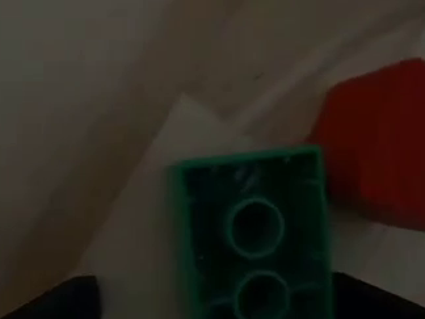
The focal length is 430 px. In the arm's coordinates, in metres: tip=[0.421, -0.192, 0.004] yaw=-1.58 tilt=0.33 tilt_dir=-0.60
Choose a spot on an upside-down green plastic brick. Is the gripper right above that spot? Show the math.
Upside-down green plastic brick: pixel (257, 298)
Where the gripper would land: (211, 290)
Error right in the picture ≈ 0.004 m
Error up in the picture ≈ 0.003 m
Picture right, in the arm's axes = (cos(yaw), sin(yaw)) = (cos(-1.58), sin(-1.58)) = (-0.009, -1.000)
Picture up, in the arm's axes = (-sin(yaw), cos(yaw)) = (1.000, -0.009)
Move = error right × picture right + error up × picture up = 0.004 × (-0.009, -1.000) + 0.003 × (1.000, -0.009) = (0.003, -0.004) m
Target = tip + move = (0.421, -0.192) + (0.003, -0.004) = (0.424, -0.196) m
Length of the move = √(0.003² + (-0.004)²) = 0.005 m
Lined up (within 0.02 m)? 0.005 < 0.02, so yes
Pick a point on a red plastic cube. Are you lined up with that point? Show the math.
Red plastic cube: pixel (416, 143)
Where the gripper would land: (211, 290)
Error right in the picture ≈ 0.033 m
Error up in the picture ≈ 0.034 m
Picture right, in the arm's axes = (cos(yaw), sin(yaw)) = (cos(-1.58), sin(-1.58)) = (-0.009, -1.000)
Picture up, in the arm's axes = (-sin(yaw), cos(yaw)) = (1.000, -0.009)
Move = error right × picture right + error up × picture up = 0.033 × (-0.009, -1.000) + 0.034 × (1.000, -0.009) = (0.034, -0.033) m
Target = tip + move = (0.421, -0.192) + (0.034, -0.033) = (0.455, -0.225) m
Length of the move = √(0.034² + (-0.033)²) = 0.047 m
Lined up (within 0.02 m)? 0.047 ≥ 0.02, so no
